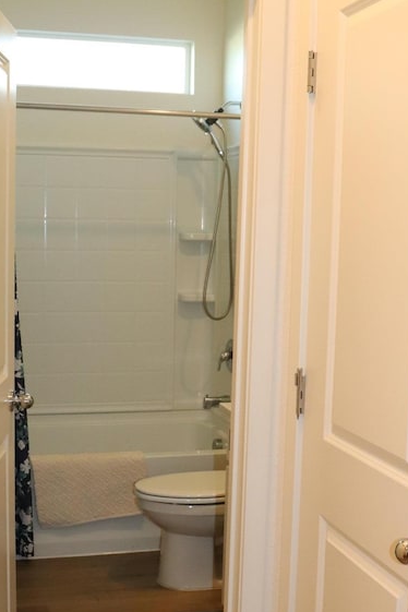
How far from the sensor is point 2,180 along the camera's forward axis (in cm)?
287

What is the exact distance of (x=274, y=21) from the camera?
243cm

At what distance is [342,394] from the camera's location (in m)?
2.13

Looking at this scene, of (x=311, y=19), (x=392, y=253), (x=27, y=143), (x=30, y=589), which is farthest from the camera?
(x=27, y=143)

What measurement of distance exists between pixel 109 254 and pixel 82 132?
603 millimetres

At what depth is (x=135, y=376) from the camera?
4.87 meters

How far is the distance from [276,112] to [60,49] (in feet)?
8.41

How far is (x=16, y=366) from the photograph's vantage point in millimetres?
4005

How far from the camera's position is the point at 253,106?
2.45m

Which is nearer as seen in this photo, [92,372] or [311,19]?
[311,19]

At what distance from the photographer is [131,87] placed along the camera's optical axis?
4828 millimetres

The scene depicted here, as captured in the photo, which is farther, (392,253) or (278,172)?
(278,172)

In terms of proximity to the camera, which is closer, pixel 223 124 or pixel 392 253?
pixel 392 253

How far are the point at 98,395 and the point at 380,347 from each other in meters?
3.03

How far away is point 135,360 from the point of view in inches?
191

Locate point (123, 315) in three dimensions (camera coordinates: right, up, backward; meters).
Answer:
(-0.40, -0.05, -4.82)

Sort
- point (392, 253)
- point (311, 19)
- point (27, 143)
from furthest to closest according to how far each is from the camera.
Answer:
point (27, 143), point (311, 19), point (392, 253)

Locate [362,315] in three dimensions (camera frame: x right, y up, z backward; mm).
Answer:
(335, -21, -2025)

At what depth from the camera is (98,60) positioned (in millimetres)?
4781

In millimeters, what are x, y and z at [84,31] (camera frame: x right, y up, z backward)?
(-576, 1318, -4712)

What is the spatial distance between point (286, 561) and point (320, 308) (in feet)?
2.21

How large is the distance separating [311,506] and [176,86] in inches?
121

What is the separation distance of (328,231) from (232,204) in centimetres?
255
